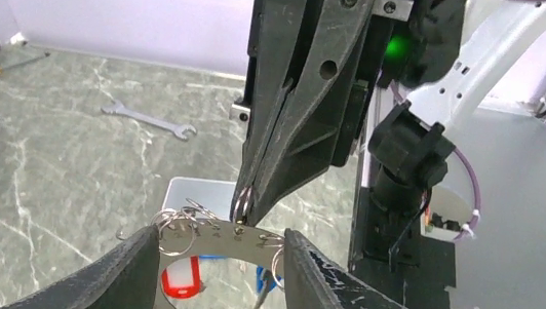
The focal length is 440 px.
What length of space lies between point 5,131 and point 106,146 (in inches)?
6.66

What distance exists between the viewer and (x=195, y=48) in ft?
2.791

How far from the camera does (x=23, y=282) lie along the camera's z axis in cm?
49.4

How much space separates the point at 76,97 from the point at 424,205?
1.903 ft

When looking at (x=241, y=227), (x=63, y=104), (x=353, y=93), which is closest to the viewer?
(x=241, y=227)

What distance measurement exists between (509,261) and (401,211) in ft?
0.471

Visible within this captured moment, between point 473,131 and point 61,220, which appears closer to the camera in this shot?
point 61,220

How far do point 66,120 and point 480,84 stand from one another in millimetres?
593

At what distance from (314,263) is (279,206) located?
1.633 feet

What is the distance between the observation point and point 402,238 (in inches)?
22.20

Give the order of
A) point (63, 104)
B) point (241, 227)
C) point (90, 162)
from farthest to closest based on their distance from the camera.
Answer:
1. point (63, 104)
2. point (90, 162)
3. point (241, 227)

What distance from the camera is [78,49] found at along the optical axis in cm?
85.1

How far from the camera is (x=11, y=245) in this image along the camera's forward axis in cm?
52.7

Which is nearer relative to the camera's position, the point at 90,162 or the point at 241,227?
the point at 241,227

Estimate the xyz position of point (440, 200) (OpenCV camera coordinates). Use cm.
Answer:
(23.0, 6.5, 62.6)

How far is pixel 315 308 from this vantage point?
0.086 metres

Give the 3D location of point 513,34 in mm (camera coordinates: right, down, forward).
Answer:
(236, -117, 462)

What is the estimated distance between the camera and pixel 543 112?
77.3 cm

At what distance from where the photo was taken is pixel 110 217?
572mm

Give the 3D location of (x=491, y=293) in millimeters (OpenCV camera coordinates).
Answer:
(257, 164, 531)

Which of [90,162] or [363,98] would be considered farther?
[90,162]

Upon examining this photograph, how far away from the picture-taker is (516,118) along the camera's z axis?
2.547ft

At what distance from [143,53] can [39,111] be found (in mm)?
246
